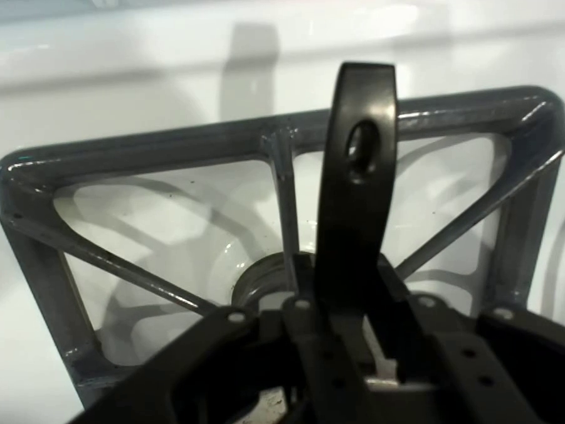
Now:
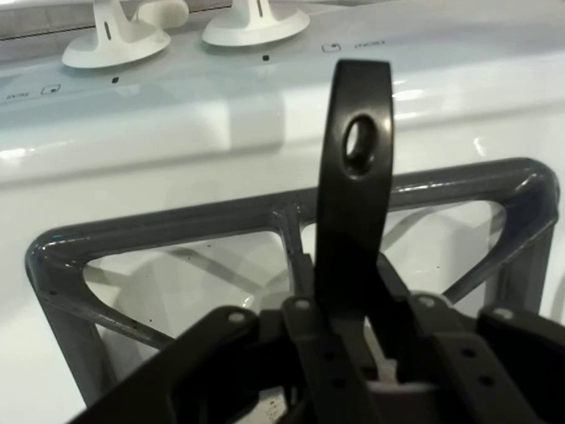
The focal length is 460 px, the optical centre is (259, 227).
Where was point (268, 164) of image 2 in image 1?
[259, 80]
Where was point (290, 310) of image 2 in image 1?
on the gripper
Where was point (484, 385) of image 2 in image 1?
on the gripper
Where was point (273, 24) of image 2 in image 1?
out of view
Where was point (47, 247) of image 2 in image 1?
[13, 168]
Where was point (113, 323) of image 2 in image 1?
[86, 253]
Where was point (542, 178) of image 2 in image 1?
[551, 106]
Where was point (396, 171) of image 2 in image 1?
[396, 95]
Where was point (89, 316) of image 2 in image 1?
[59, 244]
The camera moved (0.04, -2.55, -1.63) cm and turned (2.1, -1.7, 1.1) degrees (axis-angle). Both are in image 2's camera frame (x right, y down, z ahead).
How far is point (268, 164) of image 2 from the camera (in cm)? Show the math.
Match in image 1: (259, 80)
Lens distortion: small
With the camera's turn undone = (259, 80) rotated by (-2.1, 1.7, -1.1) degrees = (270, 98)
Parallax in y = 98 - 164 = -66 px
Pixels from centre = 98 - 227 = -129 px
Depth = (focal length × move down - pixels from centre × move ahead) / parallax = (460 × (-2.55) - (-129) × (-1.63)) / (-66) = (-1173 - 210.27) / (-66) = -1383.27 / (-66) = 21.0 cm
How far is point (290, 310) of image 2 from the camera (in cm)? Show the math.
Match in image 1: it moves with the camera, so can't triangulate
Estimated depth ≈ 12.6 cm
